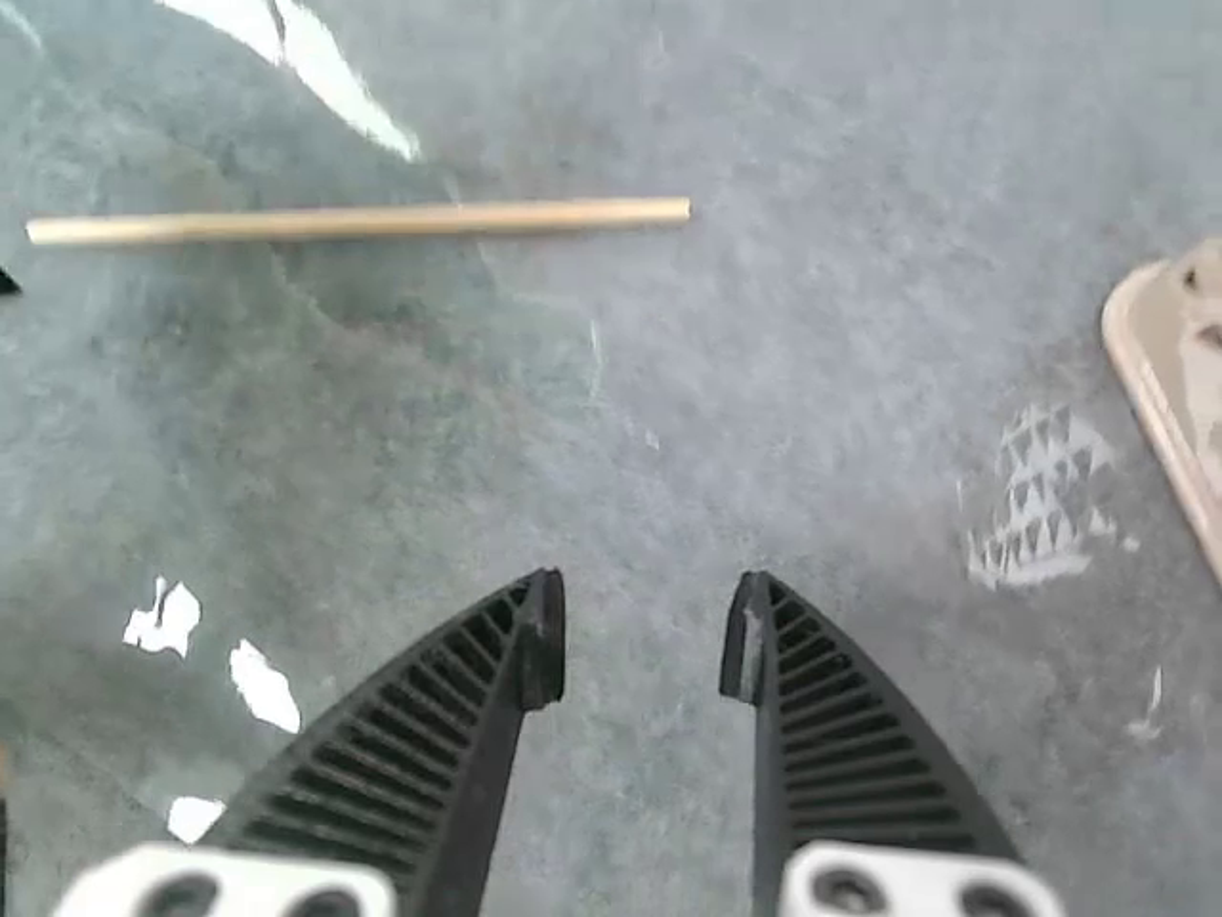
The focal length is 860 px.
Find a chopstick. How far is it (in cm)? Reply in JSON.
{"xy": [365, 224], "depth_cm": 26.0}
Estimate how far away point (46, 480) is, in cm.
24.2
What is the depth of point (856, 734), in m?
0.099
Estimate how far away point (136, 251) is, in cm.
25.7
